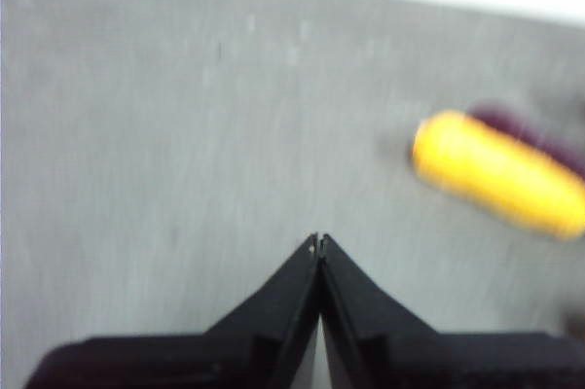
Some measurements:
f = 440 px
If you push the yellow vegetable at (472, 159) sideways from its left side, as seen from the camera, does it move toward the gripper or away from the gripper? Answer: Away from the gripper
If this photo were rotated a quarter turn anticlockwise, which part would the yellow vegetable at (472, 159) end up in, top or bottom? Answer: Top
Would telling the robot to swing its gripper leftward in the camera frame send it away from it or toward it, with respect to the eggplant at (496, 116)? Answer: Away from it
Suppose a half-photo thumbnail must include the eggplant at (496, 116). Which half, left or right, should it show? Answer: Right
